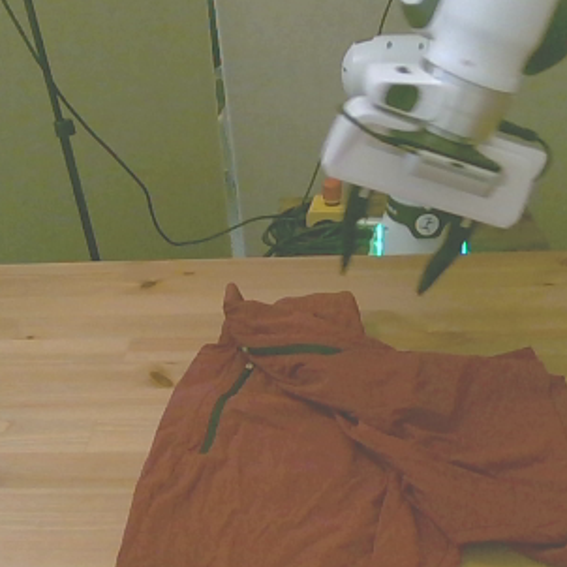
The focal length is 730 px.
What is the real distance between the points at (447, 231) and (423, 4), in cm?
21.2
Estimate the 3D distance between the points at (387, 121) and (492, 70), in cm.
9.7
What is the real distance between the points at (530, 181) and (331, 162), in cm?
19.2
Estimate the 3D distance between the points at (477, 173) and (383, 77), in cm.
12.9
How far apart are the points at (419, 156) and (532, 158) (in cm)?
10.7
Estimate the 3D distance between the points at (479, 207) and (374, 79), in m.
0.162
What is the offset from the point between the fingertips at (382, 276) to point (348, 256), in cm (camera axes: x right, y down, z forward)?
-3.7, -1.9, -2.9
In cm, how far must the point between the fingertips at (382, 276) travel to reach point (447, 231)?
8.4
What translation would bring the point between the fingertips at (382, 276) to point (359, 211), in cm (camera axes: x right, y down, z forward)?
-2.7, -6.1, -5.5
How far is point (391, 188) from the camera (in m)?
0.690
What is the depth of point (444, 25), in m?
0.634
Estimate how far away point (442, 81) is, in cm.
62.6
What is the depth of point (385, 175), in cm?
68.2
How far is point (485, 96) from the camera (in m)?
0.621
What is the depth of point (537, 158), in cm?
69.7
